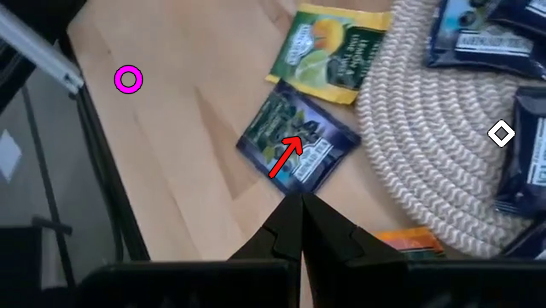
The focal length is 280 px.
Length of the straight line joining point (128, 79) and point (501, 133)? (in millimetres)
333
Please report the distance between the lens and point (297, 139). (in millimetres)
200
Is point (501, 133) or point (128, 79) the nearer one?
point (501, 133)
